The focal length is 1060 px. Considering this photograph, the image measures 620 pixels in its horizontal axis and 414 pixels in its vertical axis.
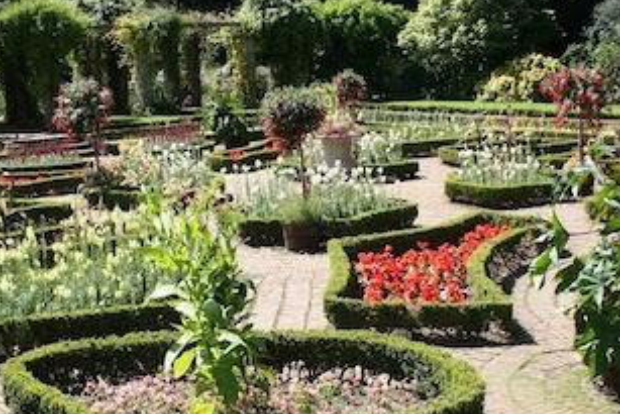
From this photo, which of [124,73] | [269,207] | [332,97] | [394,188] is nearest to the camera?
[269,207]

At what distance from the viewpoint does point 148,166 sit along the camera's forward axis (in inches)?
647

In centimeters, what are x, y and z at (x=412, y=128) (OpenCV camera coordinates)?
(228, -175, 2345)

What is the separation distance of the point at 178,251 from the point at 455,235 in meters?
6.28

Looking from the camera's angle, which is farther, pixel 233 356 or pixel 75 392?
pixel 75 392

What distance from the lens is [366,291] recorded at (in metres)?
9.14

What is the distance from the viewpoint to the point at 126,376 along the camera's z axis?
7.30m

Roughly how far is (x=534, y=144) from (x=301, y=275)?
30.7 feet

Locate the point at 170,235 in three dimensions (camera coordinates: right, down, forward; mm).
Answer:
(-768, 155, 5817)

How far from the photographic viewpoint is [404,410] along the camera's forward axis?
6.11 meters

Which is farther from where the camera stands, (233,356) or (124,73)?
(124,73)

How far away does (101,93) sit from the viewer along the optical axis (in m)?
16.7

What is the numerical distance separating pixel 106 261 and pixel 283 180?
464 centimetres

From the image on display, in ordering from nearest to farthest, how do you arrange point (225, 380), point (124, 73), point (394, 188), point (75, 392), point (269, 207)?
point (225, 380) < point (75, 392) < point (269, 207) < point (394, 188) < point (124, 73)

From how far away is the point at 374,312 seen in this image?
8.58 meters

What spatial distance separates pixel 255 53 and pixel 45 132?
26.0 ft

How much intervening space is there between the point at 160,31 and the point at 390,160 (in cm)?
1437

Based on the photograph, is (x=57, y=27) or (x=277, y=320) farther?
(x=57, y=27)

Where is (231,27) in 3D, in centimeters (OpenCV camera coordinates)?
(-241, -549, 3225)

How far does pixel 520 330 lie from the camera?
28.6 feet

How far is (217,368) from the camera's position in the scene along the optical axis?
18.3 ft

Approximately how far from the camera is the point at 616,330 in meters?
6.54

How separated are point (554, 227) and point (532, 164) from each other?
9.20m
